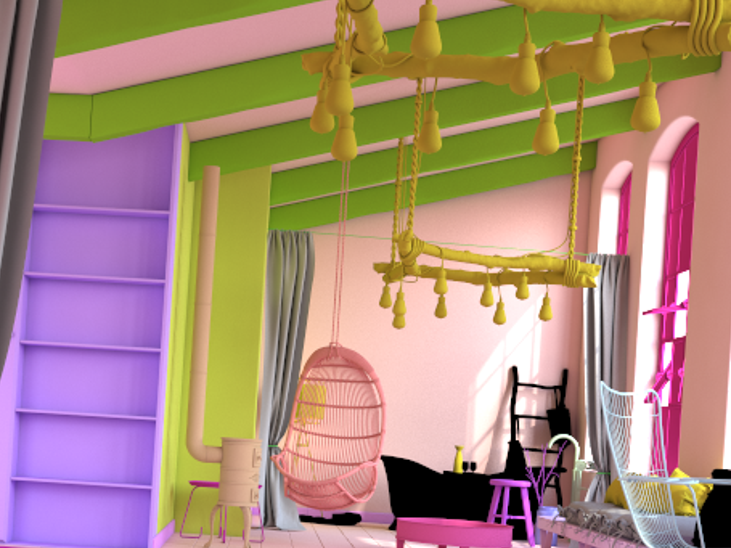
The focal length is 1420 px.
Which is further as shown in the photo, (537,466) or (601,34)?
(537,466)

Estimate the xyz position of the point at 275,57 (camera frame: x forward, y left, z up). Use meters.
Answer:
(9.09, 0.57, 1.35)

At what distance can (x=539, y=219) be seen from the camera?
15472 mm

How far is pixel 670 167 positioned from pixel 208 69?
5612mm

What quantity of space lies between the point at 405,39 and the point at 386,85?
1505mm

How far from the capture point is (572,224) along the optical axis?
424 inches

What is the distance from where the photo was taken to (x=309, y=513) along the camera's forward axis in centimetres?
1494

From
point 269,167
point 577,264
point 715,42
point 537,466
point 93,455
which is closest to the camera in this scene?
point 715,42

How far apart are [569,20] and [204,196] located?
2.91m

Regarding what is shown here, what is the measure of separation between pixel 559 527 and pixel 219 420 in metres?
2.91

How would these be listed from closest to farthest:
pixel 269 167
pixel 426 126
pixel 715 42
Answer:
1. pixel 715 42
2. pixel 426 126
3. pixel 269 167

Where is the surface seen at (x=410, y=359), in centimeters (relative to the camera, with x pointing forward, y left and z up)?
(1522, -47, -90)

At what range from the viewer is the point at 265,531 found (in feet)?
41.3

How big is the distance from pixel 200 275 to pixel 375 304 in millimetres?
4986

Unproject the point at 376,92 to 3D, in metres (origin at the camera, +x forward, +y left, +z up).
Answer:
(10.79, -0.07, 1.33)

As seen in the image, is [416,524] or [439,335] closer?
[416,524]

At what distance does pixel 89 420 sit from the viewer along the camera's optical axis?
9770mm

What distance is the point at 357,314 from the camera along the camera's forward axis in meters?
15.2

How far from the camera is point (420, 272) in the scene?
36.6 feet

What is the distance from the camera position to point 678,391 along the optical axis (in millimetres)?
12322

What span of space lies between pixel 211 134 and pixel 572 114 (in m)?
3.87

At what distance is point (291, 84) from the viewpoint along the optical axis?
9.08m

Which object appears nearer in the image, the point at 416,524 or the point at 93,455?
the point at 93,455
